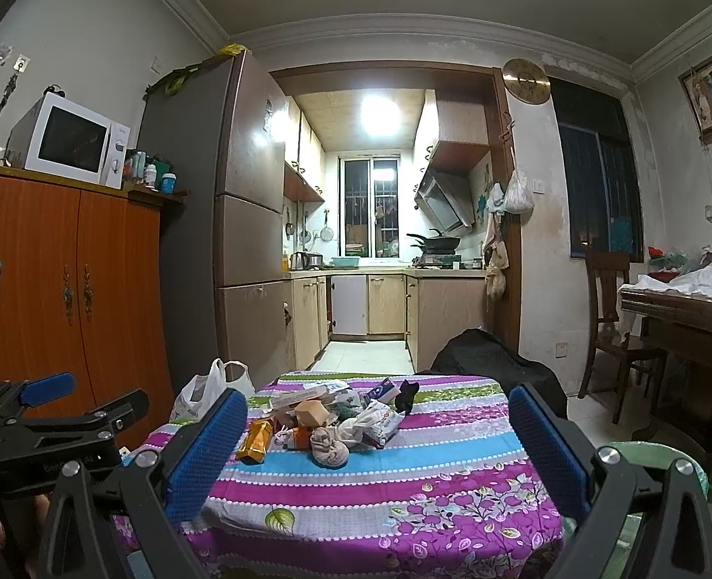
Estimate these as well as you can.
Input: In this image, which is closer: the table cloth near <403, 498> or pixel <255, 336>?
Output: table cloth near <403, 498>
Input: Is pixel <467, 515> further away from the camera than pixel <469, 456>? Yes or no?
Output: no
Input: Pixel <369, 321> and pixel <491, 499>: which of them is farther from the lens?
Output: pixel <369, 321>
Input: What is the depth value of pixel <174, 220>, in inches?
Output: 43.8
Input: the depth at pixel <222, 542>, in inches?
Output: 11.7
